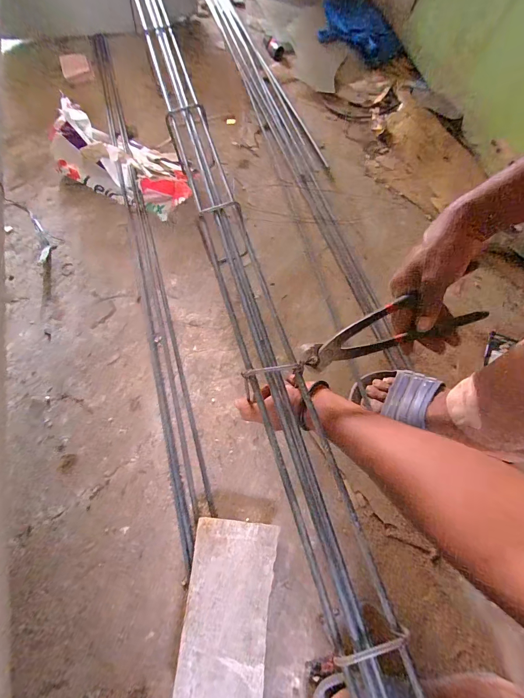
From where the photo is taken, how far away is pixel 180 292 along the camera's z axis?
64.5cm

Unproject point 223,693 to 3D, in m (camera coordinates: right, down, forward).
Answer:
(-0.046, 0.412, 0.383)

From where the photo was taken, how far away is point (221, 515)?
48.3 centimetres

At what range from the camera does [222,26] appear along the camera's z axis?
111.4cm

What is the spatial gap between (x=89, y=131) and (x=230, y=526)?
0.90m

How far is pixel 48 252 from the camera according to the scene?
68.5cm

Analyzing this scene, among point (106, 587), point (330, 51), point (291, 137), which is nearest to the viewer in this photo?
point (106, 587)

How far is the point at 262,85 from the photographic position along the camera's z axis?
93.7cm

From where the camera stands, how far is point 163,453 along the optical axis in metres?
0.51

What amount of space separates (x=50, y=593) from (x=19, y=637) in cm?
5.3

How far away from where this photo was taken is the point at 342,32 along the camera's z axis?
99.5 centimetres

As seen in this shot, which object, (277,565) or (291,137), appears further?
(291,137)

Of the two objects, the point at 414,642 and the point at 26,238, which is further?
the point at 26,238

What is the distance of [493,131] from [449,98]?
0.491 ft

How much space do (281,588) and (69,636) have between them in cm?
28.8

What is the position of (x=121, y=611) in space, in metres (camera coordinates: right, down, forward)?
(-0.192, 0.358, 0.437)

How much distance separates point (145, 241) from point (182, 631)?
67.2 cm

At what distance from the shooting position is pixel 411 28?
1017 mm

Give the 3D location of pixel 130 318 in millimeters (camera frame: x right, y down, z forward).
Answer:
(-254, -59, 619)

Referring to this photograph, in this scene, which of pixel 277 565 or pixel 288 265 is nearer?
pixel 277 565

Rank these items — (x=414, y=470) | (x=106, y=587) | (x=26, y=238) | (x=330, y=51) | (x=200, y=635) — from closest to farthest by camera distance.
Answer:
(x=414, y=470) → (x=200, y=635) → (x=106, y=587) → (x=26, y=238) → (x=330, y=51)

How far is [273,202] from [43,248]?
1.673ft

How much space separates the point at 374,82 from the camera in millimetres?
978
